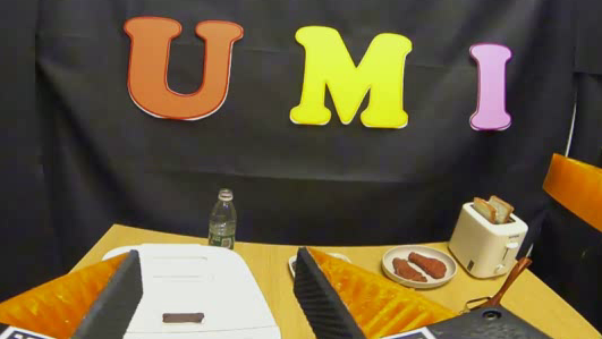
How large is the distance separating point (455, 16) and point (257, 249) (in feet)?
2.92

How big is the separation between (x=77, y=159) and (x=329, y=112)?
0.71 metres

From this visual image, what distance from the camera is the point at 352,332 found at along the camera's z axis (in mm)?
91

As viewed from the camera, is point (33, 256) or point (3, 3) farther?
point (33, 256)

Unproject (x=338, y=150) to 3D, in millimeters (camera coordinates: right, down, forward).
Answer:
(102, -56, 977)

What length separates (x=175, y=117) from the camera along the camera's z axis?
888 mm

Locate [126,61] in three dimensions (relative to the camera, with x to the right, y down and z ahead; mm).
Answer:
(-454, -309, 824)

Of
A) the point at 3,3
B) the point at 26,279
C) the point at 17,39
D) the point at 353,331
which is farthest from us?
the point at 26,279

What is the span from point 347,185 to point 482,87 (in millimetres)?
506

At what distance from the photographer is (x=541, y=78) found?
0.95 m

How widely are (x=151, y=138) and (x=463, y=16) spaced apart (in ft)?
3.12

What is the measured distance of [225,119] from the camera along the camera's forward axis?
2.984 ft

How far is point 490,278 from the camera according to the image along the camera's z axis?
30.89 inches

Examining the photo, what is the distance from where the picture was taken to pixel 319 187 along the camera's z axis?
0.99 metres

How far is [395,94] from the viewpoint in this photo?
0.95 m

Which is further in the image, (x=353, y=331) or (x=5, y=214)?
(x=5, y=214)

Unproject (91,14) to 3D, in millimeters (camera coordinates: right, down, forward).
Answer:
(-549, -449, 750)

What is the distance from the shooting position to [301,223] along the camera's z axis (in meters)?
1.02

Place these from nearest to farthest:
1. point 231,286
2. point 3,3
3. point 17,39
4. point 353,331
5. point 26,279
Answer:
point 353,331 < point 231,286 < point 3,3 < point 17,39 < point 26,279

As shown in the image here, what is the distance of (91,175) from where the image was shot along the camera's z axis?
2.931 ft

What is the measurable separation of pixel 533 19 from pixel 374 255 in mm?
910

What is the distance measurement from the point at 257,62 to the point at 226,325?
2.382 ft
